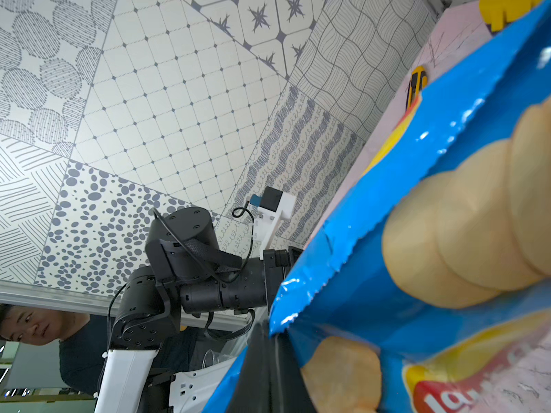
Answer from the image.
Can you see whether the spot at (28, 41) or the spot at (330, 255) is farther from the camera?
The spot at (28, 41).

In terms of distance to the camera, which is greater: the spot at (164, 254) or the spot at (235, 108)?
The spot at (235, 108).

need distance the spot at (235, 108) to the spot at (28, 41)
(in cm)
35.8cm.

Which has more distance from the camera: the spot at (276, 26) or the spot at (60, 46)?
The spot at (276, 26).

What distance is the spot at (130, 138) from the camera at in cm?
46.9cm.

